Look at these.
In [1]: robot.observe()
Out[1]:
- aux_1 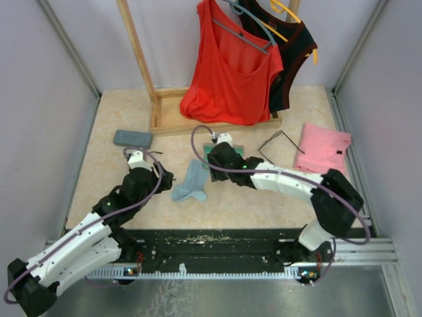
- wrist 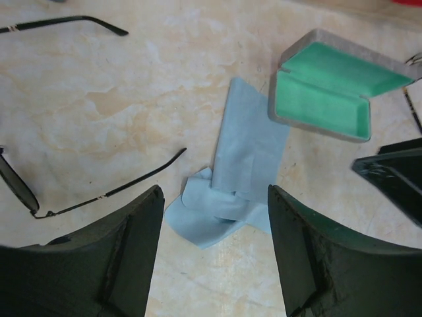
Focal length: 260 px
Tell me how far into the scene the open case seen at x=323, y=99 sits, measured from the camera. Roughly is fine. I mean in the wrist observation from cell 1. 358mm
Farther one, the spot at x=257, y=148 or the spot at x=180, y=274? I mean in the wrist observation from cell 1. The spot at x=257, y=148
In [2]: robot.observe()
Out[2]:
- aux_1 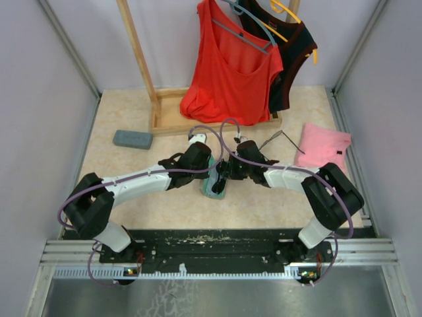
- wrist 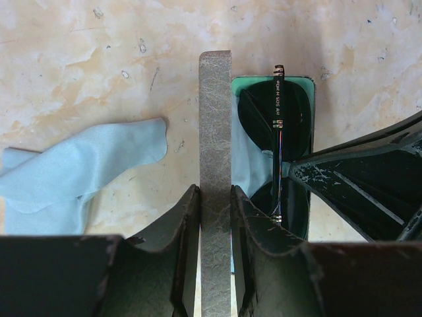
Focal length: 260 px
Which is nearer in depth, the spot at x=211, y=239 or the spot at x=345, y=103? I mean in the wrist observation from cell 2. The spot at x=211, y=239
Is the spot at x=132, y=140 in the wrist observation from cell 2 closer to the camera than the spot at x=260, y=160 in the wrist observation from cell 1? Yes
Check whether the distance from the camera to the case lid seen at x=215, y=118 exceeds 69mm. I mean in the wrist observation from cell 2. Yes
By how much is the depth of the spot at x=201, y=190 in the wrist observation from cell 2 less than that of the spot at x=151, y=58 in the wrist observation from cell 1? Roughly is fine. 147mm
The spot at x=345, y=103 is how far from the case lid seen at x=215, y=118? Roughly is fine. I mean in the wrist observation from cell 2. 156mm
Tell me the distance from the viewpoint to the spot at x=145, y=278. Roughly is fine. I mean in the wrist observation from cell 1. 114mm
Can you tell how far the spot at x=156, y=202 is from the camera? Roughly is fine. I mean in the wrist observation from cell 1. 134mm
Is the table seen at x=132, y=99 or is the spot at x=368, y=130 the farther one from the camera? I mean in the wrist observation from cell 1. The spot at x=368, y=130
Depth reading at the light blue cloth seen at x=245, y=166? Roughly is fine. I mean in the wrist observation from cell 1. 297mm
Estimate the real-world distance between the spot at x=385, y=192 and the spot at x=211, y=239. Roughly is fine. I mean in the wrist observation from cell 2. 96mm
